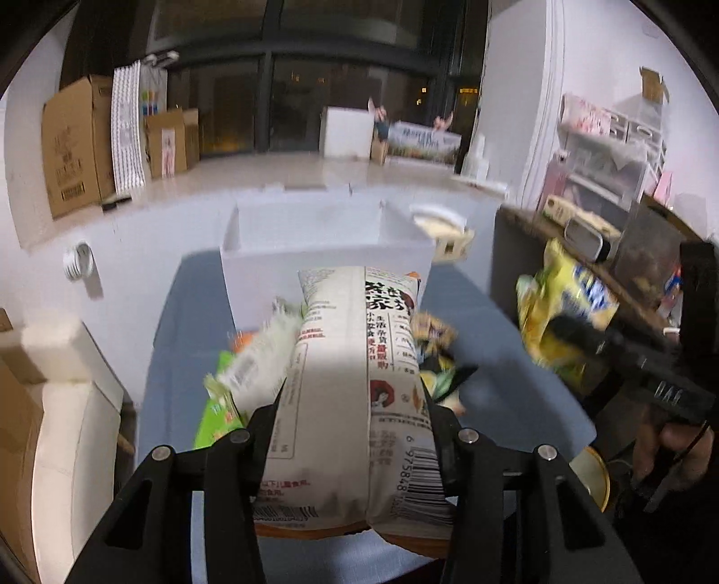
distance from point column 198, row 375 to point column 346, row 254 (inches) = 9.5
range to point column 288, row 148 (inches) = 36.7
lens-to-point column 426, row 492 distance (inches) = 2.4
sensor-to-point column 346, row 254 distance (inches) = 13.3
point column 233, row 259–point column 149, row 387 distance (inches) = 7.8
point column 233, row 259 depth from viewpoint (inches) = 11.7
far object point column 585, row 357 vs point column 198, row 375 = point column 198, row 375
